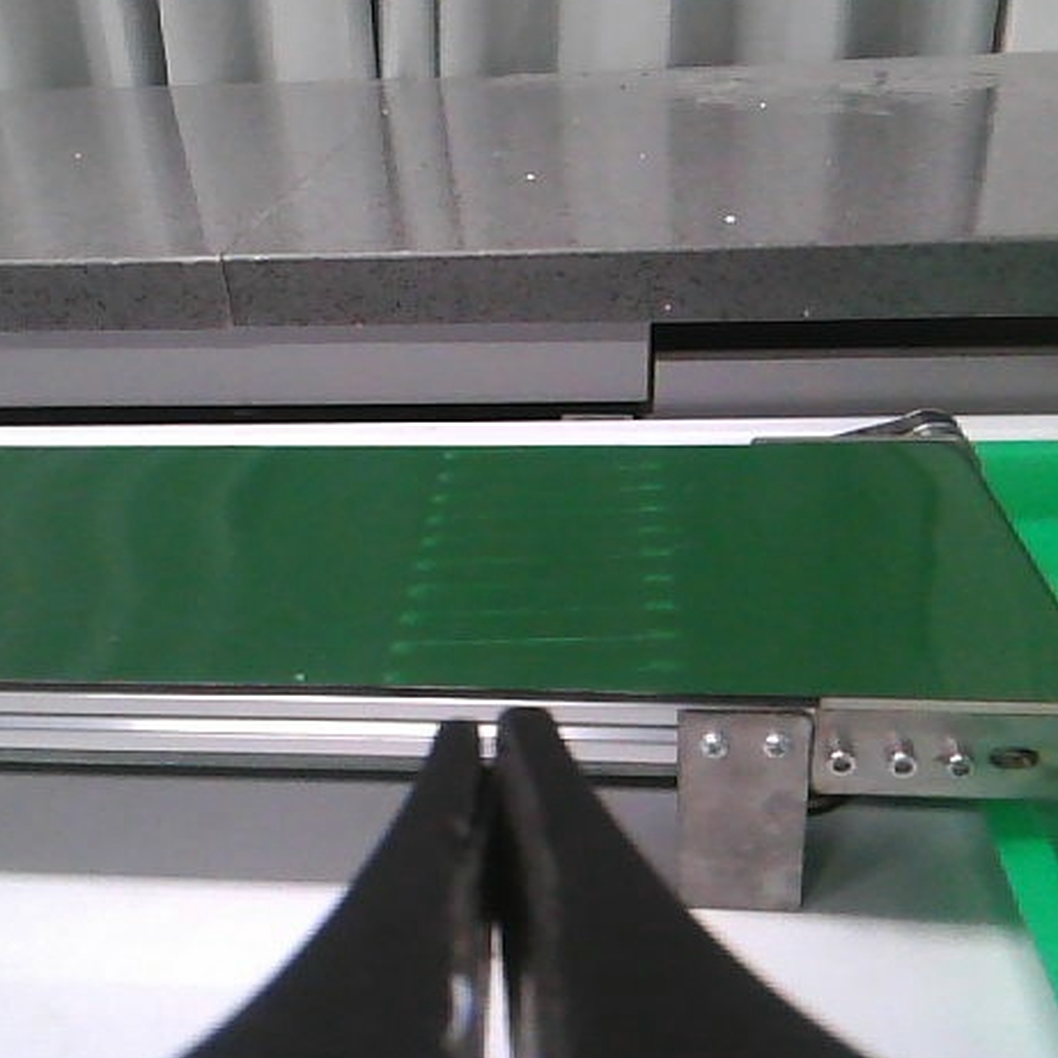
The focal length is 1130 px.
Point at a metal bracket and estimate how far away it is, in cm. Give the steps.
Position in the image: (744, 758)
Edges: (680, 810), (806, 810)
Size in the image = 806 − 680 = 126 px
Physical size ≈ 3.3 cm
Distance = focal length × physical size ÷ size in the image = 1130 × 3.3 ÷ 126 = 29.6 cm
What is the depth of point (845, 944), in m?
0.307
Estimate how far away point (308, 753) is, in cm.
31.1
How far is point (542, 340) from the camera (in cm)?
60.2
